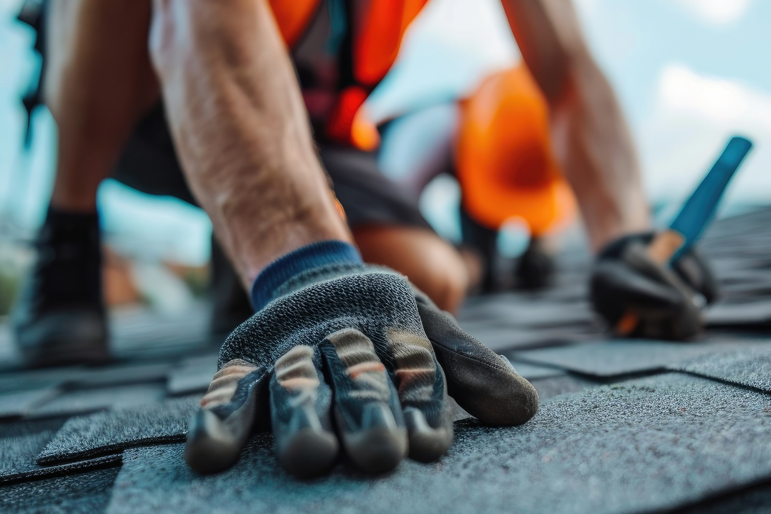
Subtracting the depth of the black work glove near column 351, row 378 from that of the blue glove cuff near column 300, row 267 gives 85 mm.
The real-world distance between the blue glove cuff near column 300, row 267 and the blue-handled tool near column 701, row 204 is approximately 320 mm.
Of pixel column 201, row 138 and the black work boot near column 64, row 295, the more remote from the camera is the black work boot near column 64, row 295.
The black work glove near column 351, row 378 and the black work boot near column 64, row 295 are 645 mm apart.
From the look of it, the blue-handled tool near column 701, row 204 is 589 mm from the camera.
